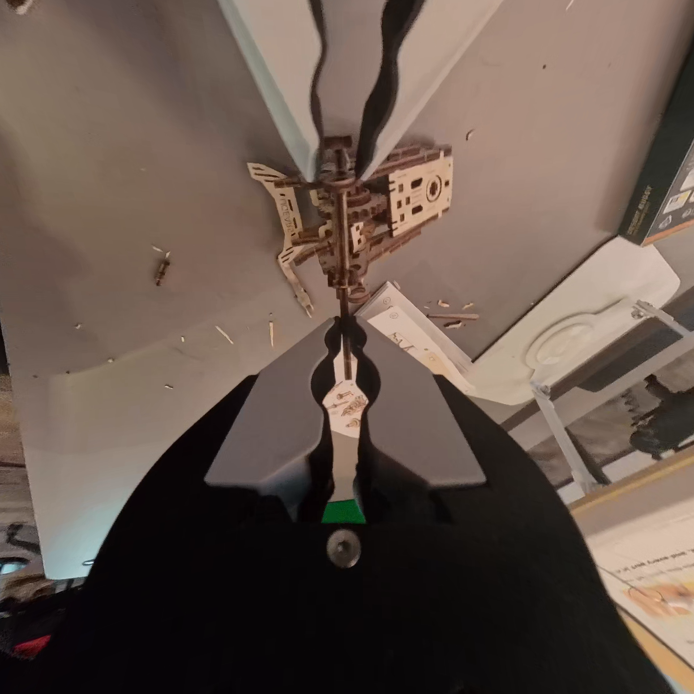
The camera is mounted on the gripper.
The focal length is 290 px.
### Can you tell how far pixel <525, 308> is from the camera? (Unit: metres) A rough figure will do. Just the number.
0.29

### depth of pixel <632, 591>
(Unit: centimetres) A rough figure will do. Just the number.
26

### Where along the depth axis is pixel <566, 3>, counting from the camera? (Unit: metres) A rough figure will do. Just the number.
0.14

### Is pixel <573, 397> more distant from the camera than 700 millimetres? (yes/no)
No.

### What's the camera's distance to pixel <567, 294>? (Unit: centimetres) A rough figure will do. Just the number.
29

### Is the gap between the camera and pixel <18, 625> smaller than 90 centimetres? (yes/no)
No.

